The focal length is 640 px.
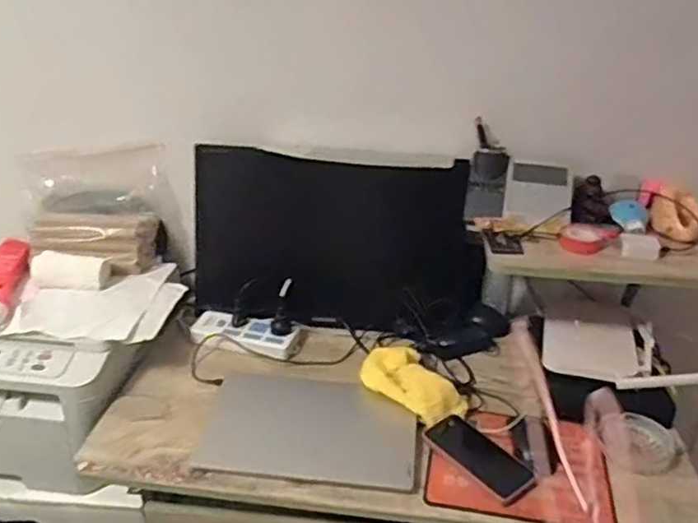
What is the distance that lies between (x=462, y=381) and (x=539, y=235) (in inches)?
10.55

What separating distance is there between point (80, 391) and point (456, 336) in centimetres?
62.1

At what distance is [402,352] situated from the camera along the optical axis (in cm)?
103.0

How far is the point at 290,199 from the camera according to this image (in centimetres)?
112.6

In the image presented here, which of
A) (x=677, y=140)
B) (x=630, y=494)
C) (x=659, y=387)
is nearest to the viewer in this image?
(x=630, y=494)

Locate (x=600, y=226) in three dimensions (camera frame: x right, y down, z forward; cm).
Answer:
(40.9, -5.7, 103.7)

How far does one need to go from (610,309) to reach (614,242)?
208 mm

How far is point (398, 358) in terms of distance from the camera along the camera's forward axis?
1011 mm

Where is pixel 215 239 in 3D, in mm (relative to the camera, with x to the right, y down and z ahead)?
(-237, -39, 1143)

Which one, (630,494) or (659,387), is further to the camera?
(659,387)

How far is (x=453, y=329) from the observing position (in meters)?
1.16

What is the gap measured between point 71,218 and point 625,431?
0.98m

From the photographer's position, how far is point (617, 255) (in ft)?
3.19

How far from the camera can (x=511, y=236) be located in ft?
3.39

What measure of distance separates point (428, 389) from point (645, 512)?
329 millimetres

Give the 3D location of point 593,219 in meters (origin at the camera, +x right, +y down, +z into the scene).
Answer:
(0.402, -0.068, 1.051)

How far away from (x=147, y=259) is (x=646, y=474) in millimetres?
882

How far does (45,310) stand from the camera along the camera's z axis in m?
1.03

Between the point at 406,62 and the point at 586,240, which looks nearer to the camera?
the point at 586,240

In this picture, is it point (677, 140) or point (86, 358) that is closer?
point (86, 358)

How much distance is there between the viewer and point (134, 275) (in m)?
1.15

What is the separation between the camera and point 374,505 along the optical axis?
33.69 inches

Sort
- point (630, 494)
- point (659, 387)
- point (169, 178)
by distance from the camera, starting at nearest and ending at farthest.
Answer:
point (630, 494) → point (659, 387) → point (169, 178)
